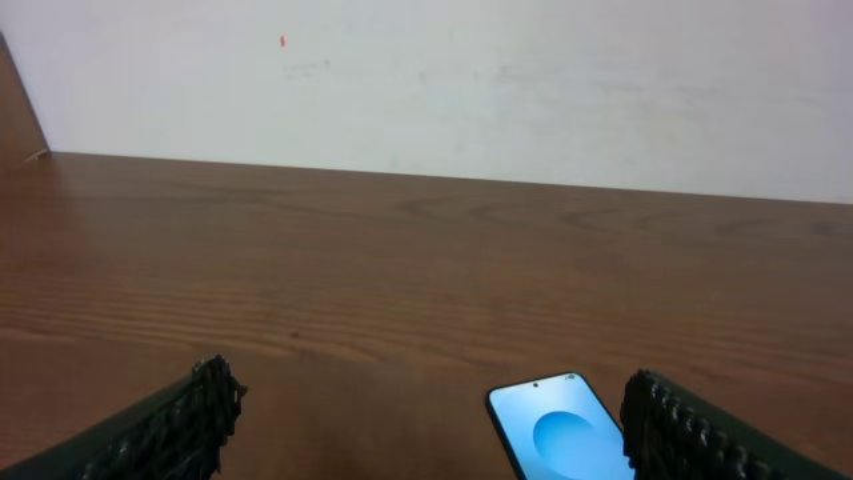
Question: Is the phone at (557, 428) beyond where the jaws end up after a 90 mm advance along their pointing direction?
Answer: yes

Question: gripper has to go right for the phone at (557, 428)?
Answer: yes

